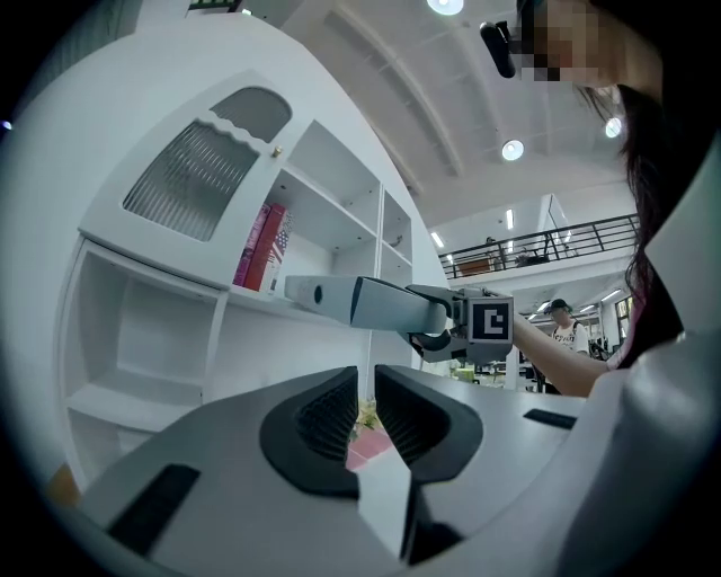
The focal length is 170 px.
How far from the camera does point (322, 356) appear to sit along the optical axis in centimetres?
65.7

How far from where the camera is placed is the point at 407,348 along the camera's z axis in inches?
28.83

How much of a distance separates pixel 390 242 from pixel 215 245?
2.800 ft

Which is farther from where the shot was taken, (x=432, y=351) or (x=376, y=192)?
(x=376, y=192)

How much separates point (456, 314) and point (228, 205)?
0.437m

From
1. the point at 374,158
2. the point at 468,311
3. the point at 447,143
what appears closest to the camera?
the point at 468,311

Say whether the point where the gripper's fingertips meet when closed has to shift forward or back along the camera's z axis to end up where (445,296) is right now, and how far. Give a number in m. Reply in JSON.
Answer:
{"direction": "forward", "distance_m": 0.156}

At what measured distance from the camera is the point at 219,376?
0.370 meters

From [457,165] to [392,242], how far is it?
5.001m

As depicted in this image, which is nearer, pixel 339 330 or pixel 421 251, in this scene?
pixel 339 330

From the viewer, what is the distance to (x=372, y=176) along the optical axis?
694 mm

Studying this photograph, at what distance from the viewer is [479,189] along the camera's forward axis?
163.73 inches

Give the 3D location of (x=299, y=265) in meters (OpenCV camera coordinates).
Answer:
(-0.243, -0.079, 0.627)

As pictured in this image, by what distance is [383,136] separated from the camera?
3.459m

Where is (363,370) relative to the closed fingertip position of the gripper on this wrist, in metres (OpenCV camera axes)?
(-0.004, 0.378, 0.707)

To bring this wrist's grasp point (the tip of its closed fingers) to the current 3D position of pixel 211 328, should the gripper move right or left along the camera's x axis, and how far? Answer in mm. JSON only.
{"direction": "left", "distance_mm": 262}

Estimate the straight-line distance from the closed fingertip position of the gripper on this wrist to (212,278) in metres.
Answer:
0.284

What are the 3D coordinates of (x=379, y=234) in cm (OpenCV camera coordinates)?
(6.4, -19.7, 63.8)

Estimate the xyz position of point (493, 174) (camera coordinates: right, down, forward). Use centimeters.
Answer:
(380.8, -324.8, 366.9)

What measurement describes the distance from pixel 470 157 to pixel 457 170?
538mm

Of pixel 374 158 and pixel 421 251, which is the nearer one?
pixel 374 158

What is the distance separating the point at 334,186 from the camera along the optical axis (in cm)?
75.5

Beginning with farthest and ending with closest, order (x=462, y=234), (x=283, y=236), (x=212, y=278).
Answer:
(x=462, y=234) → (x=283, y=236) → (x=212, y=278)

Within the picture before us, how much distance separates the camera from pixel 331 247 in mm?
717

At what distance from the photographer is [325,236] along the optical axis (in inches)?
25.17

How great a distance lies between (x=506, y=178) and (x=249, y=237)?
248.83 inches

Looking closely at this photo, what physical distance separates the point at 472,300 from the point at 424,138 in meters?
5.134
